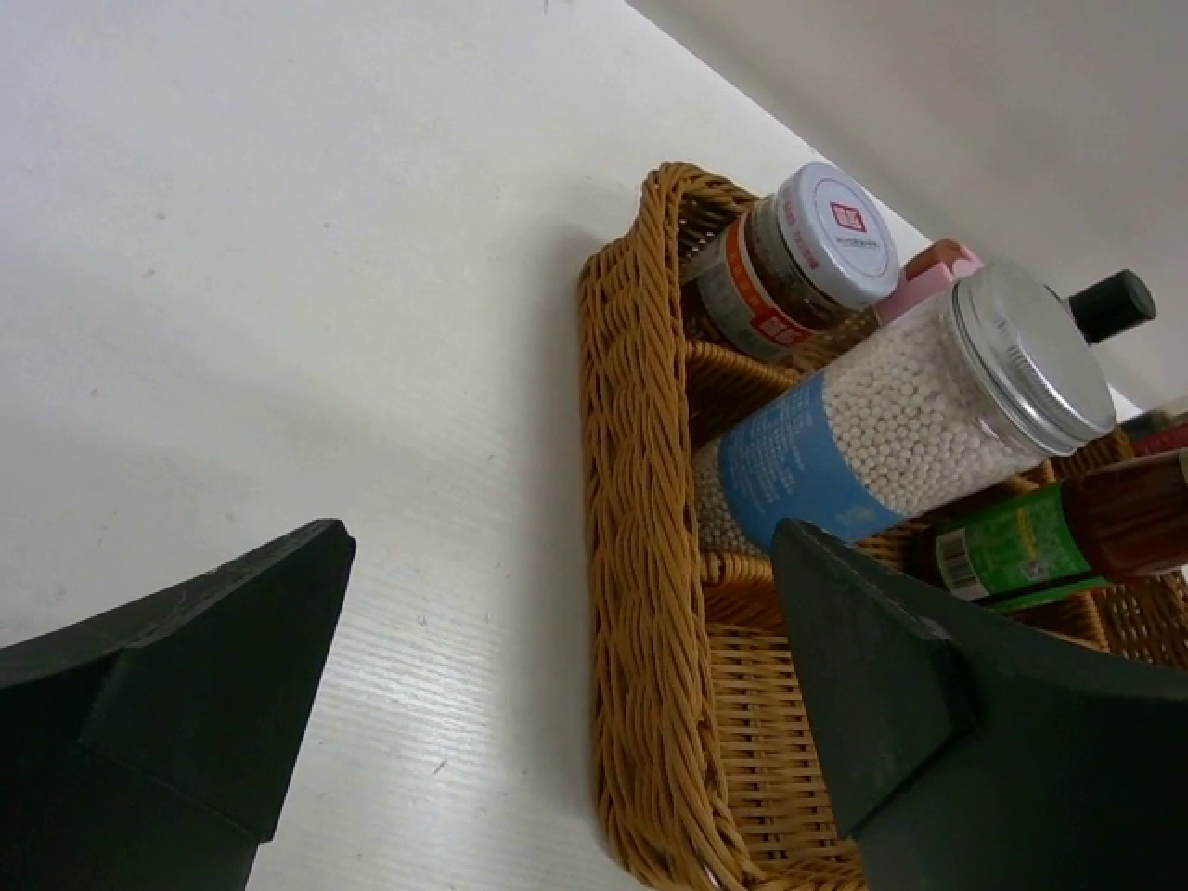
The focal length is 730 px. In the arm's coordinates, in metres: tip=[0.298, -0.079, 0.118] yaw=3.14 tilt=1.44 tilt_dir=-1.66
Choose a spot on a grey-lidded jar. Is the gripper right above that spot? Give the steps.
Grey-lidded jar: at (979, 385)
Where the gripper would land: (381, 653)
Offset right in the image: about 0.105 m
Offset up in the image: about 0.052 m
Image right, in the arm's axes = (cos(yaw), sin(yaw)) = (cos(3.14), sin(3.14)) = (-1.000, 0.002)
Image up, in the arm's axes = (-sin(yaw), cos(yaw)) = (-0.002, -1.000)
Move = offset right * image right + offset up * image up = 0.105 * (-1.000, 0.002) + 0.052 * (-0.002, -1.000) = (-0.105, -0.052) m
New position = tip + move = (0.298, -0.079) + (-0.105, -0.052) = (0.193, -0.131) m
Distance to move = sqrt((-0.105)^2 + (-0.052)^2) = 0.117 m
Lined up (within 0.02 m)? 0.117 >= 0.02, so no
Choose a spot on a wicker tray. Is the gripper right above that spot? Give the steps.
Wicker tray: at (711, 789)
Where the gripper would land: (381, 653)
Offset right in the image: about 0.078 m
Offset up in the image: about -0.041 m
Image right, in the arm's axes = (cos(yaw), sin(yaw)) = (cos(3.14), sin(3.14)) = (-1.000, 0.002)
Image up, in the arm's axes = (-sin(yaw), cos(yaw)) = (-0.002, -1.000)
Move = offset right * image right + offset up * image up = 0.078 * (-1.000, 0.002) + (-0.041) * (-0.002, -1.000) = (-0.078, 0.041) m
New position = tip + move = (0.298, -0.079) + (-0.078, 0.041) = (0.220, -0.038) m
Distance to move = sqrt((-0.078)^2 + 0.041^2) = 0.088 m
Lined up (within 0.02 m)? 0.088 >= 0.02, so no
